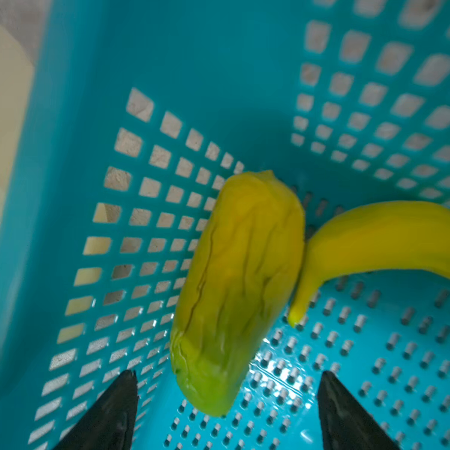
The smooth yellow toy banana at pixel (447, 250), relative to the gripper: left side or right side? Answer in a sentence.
The smooth yellow toy banana at pixel (447, 250) is positioned to the gripper's right.
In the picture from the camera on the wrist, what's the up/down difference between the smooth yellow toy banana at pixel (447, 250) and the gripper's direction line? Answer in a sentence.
Viewed through the wrist-mounted camera, the smooth yellow toy banana at pixel (447, 250) is displaced vertically from the gripper's boresight by 1.4 inches up.
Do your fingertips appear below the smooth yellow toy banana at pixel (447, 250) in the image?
Yes.
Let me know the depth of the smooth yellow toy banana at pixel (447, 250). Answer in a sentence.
The range from the camera to the smooth yellow toy banana at pixel (447, 250) is 4.0 inches.
